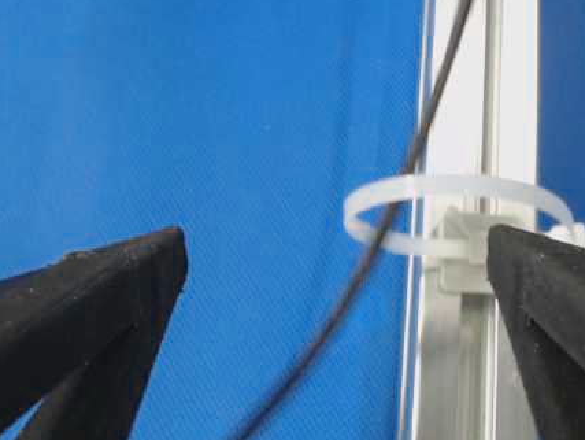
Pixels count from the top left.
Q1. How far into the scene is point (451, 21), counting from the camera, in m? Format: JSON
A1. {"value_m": 0.240}

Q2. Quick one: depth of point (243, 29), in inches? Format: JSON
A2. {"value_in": 10.6}

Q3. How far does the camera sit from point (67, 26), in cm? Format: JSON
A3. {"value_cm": 27.0}

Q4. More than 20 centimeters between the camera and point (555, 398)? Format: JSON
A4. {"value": false}

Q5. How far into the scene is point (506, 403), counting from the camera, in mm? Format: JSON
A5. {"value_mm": 202}

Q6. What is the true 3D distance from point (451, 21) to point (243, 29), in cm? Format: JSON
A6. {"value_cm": 6.6}

